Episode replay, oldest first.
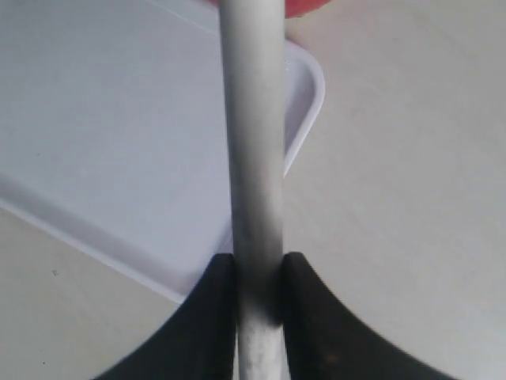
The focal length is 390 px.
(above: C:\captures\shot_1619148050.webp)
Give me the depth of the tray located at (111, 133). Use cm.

28.0 centimeters

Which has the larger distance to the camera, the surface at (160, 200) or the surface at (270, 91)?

the surface at (160, 200)

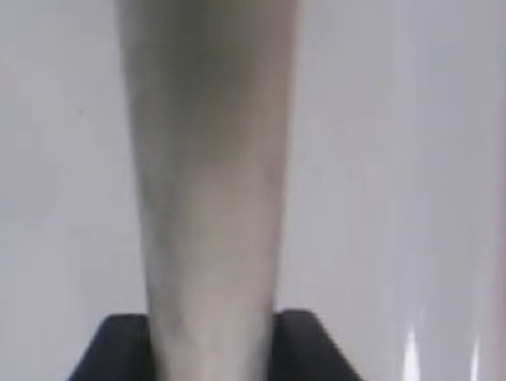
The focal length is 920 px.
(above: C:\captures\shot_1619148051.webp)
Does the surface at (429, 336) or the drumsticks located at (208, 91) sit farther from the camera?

the surface at (429, 336)

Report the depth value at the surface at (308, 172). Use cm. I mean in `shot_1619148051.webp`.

16.3 centimeters

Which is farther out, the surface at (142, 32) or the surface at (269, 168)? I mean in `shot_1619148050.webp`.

the surface at (142, 32)

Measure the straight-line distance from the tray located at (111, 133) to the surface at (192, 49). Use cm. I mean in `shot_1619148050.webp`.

8.3 centimeters

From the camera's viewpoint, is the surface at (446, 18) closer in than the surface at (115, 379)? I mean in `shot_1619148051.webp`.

no

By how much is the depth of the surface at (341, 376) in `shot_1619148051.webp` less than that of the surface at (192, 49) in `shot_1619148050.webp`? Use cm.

16.9 centimeters

